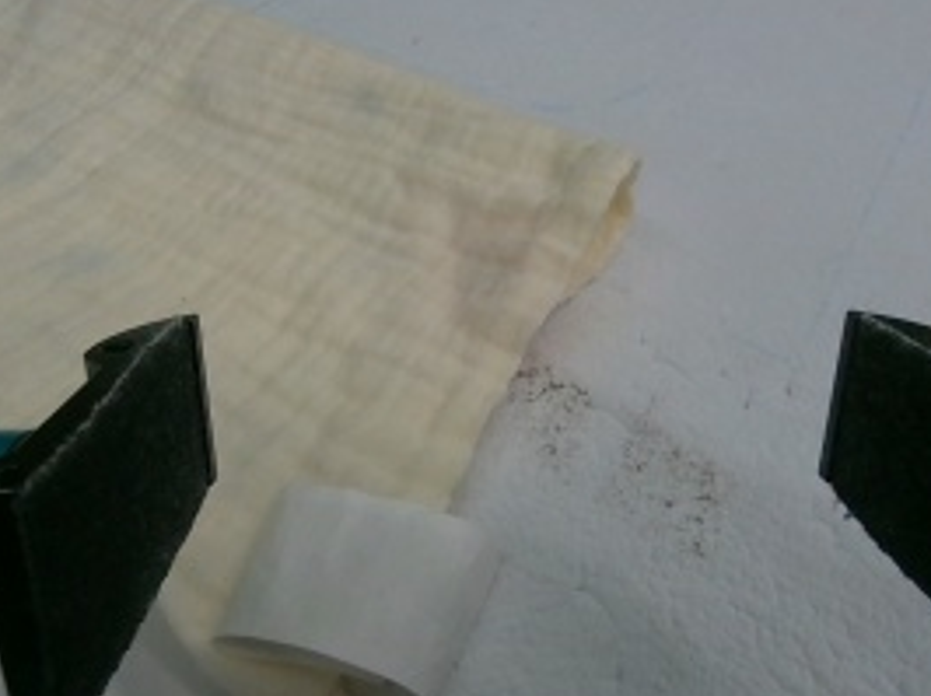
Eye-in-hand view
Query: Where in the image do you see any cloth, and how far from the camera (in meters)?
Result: (225, 201), 0.195 m
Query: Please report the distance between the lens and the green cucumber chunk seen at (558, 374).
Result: I can't answer that: there isn't a green cucumber chunk in the photo.
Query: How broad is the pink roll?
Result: I can't answer that: there isn't a pink roll in the photo.
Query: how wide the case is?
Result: I can't see the case here.
